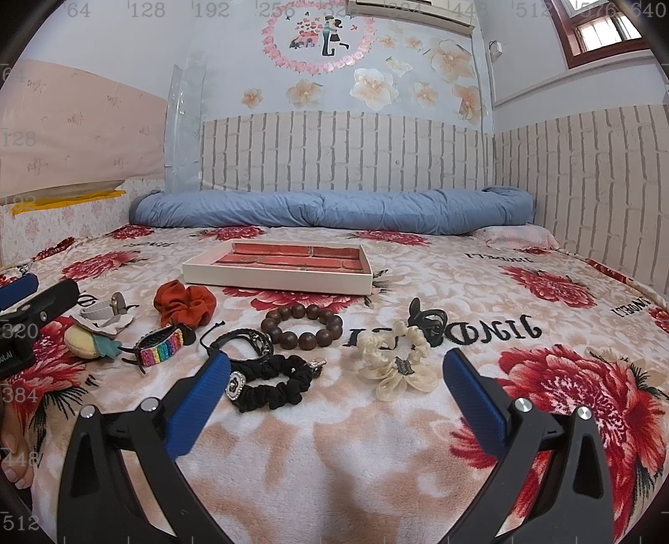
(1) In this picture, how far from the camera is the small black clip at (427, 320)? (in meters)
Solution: 0.27
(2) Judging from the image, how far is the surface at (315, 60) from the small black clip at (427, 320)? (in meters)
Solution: 1.61
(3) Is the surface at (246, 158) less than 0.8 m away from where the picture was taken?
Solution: No
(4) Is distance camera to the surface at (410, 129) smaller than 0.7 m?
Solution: No
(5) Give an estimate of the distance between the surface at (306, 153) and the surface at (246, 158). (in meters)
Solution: 0.36
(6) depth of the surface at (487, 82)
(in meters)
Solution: 1.12
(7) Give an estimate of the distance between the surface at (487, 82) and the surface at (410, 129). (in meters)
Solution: 0.74
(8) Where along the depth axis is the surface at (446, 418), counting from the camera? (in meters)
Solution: 0.16
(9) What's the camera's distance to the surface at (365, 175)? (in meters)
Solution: 1.38
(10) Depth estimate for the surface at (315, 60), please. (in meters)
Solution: 1.14
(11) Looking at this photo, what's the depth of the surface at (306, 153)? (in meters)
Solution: 1.34
